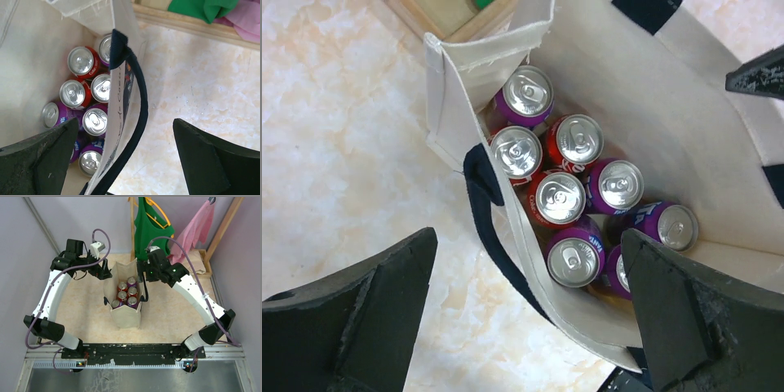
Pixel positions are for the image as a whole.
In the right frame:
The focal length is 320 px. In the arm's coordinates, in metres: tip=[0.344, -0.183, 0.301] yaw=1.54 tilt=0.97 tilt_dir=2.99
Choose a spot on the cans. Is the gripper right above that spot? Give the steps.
Cans: pixel (560, 198)
Going straight down, the gripper lands at: (519, 235)
Gap right in the picture ≈ 0.061 m
Gap up in the picture ≈ 0.034 m
Picture right, in the arm's axes = (cos(yaw), sin(yaw)) = (cos(1.54), sin(1.54)) = (0.031, 1.000)
Picture up, in the arm's axes = (-sin(yaw), cos(yaw)) = (-1.000, 0.031)
Move = gap right × picture right + gap up × picture up = 0.061 × (0.031, 1.000) + 0.034 × (-1.000, 0.031) = (-0.032, 0.062) m
Target = tip + move = (0.344, -0.183) + (-0.032, 0.062) = (0.312, -0.121) m
Distance to move = √((-0.032)² + 0.062²) = 0.070 m
Lined up (within 0.02 m)? 0.070 ≥ 0.02, so no
